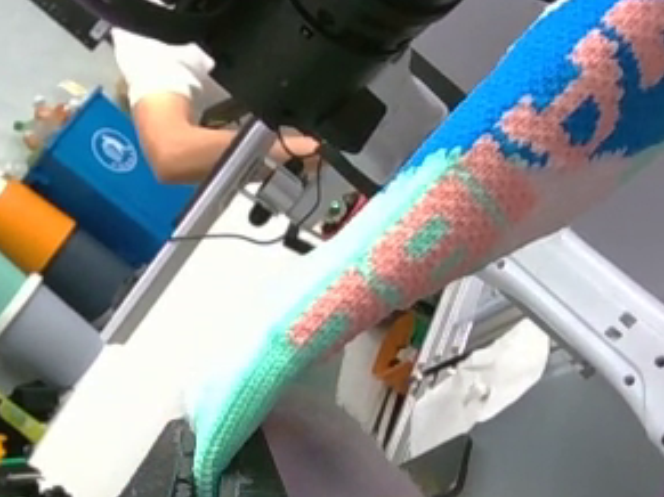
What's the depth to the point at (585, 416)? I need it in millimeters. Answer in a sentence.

The point at (585, 416) is at a depth of 779 mm.

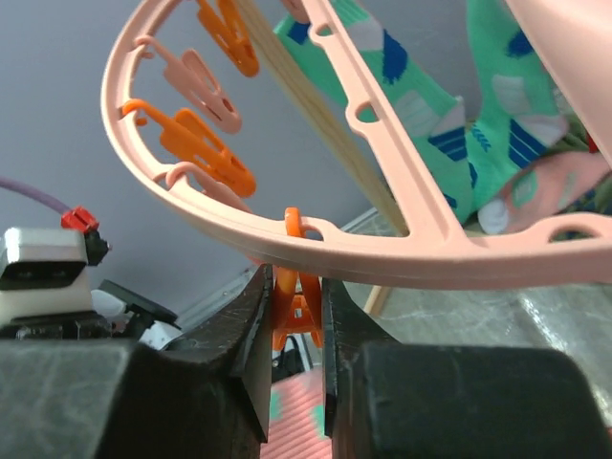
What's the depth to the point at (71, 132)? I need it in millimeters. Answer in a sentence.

The point at (71, 132) is at a depth of 474 mm.

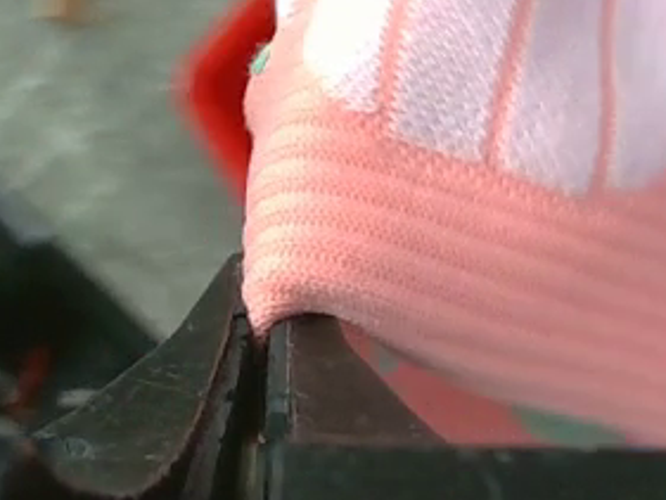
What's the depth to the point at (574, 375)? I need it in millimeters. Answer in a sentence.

The point at (574, 375) is at a depth of 147 mm.

